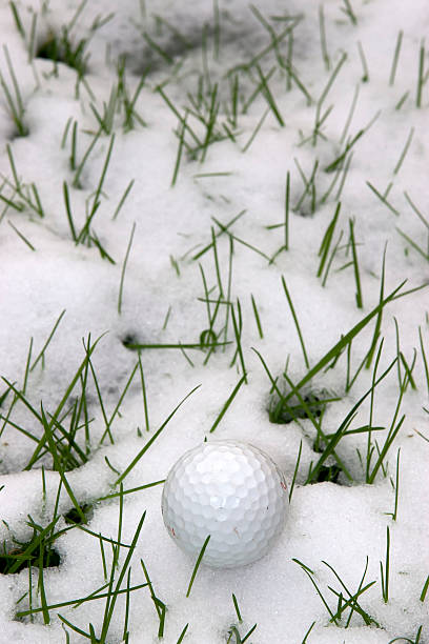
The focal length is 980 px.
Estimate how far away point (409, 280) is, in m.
0.42
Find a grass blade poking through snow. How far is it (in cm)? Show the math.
Position in the image: (152, 439)
Edges: (116, 484), (197, 385)
Size in the image = √((197 - 116)² + (484 - 385)²) = 128 px
Actual size ≈ 4.6 cm
Depth = focal length × actual size / size in the image = 980 × 4.6 / 128 = 35.2 cm
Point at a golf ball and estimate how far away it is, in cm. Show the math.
Position in the image: (225, 503)
Edges: (183, 455), (267, 550)
Size in the image = √((267 - 183)² + (550 - 455)²) = 127 px
Actual size ≈ 4.3 cm
Depth = focal length × actual size / size in the image = 980 × 4.3 / 127 = 33.2 cm
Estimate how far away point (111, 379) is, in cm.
39.3
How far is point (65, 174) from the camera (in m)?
0.46
